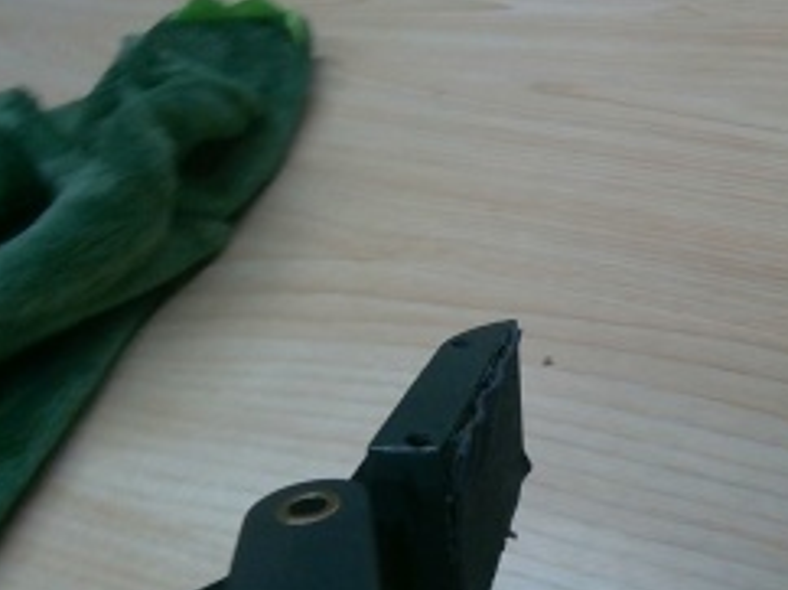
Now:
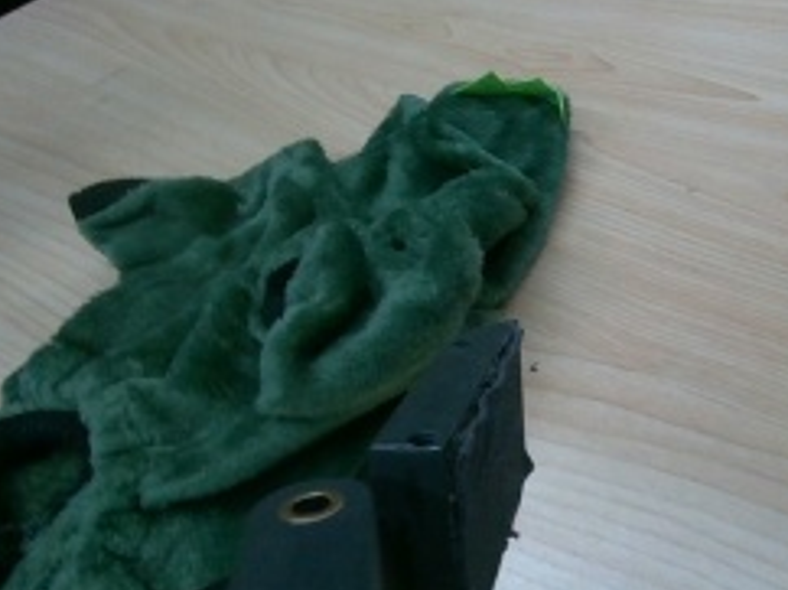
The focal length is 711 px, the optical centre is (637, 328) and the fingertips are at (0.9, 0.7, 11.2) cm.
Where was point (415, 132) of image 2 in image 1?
[134, 65]
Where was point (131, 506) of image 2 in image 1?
out of view
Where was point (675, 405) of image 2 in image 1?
[409, 284]
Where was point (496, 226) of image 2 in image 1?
[197, 124]
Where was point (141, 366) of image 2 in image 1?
out of view
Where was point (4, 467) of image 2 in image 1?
out of view
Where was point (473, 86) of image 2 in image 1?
[189, 9]
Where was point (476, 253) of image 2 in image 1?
[160, 143]
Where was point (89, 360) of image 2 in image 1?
out of view
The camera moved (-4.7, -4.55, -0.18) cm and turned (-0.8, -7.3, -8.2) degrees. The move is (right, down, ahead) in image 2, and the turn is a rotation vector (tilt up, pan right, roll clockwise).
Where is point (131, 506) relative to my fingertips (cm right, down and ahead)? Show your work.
Same point in image 1: out of view, so can't triangulate
Estimated depth ~ 18.2 cm
Right of the camera ~ -13.1 cm
Down from the camera ~ 4.6 cm
From the fingertips = (right, down, depth) - fingertips = (-13.1, 4.6, 18.2) - (0.9, 0.7, 11.2) = (-14.0, 3.9, 7.0) cm
Between the fingers? no
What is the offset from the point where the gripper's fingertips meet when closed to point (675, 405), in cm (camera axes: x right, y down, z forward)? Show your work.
Same point in image 1: (409, 284)
Lens distortion: small
Without the rotation = (409, 284) rotated by (0.8, 7.3, 8.2) degrees = (514, 251)
Shift in x = 514 - 675 = -161 px
Pixels from centre = 514 - 637 = -123 px
Depth = (focal length * move right - pixels from centre * move ahead) / shift = (711 * (-4.7) - (-123) * (-0.18)) / (-161) = (-3341.7 - 22.14) / (-161) = -3363.84 / (-161) = 20.9 cm
Right of the camera = (x - centre x) * depth / focal length = (675 - 637) * 20.9 / 711 = 1.1 cm
Down from the camera = (y - centre y) * depth / focal length = (405 - 328) * 20.9 / 711 = 2.3 cm
From the fingertips = (right, down, depth) - fingertips = (1.1, 2.3, 20.9) - (0.9, 0.7, 11.2) = (0.2, 1.6, 9.7) cm
Between the fingers? no
